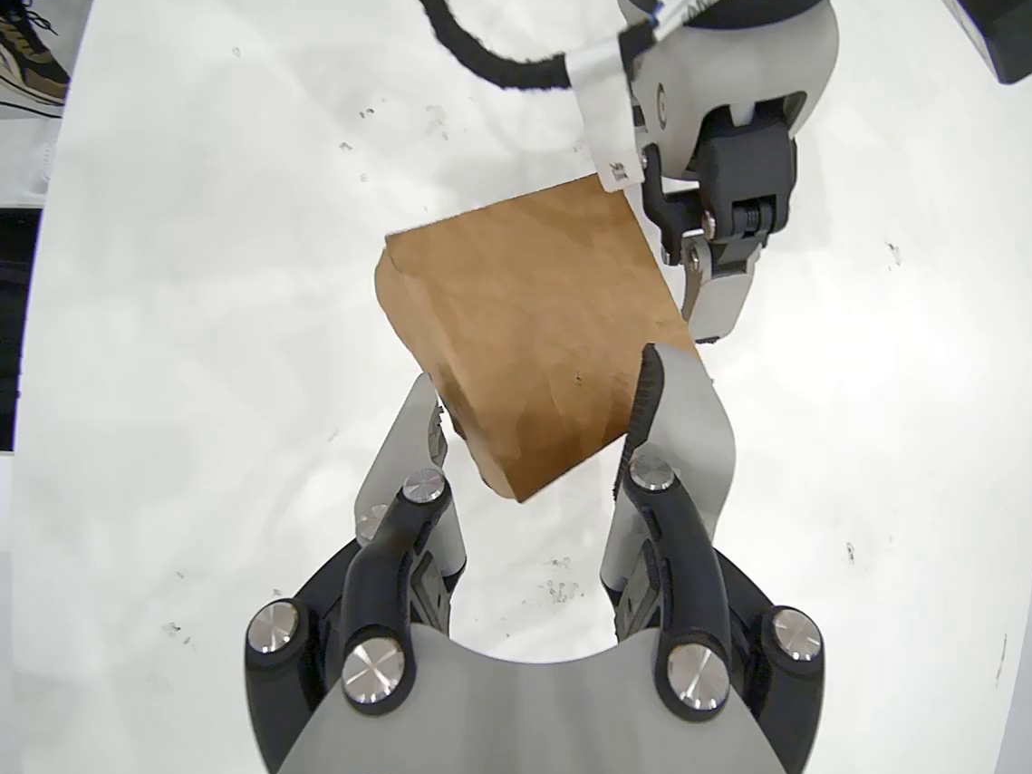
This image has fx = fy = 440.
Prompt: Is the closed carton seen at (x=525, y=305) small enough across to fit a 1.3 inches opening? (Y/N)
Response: N

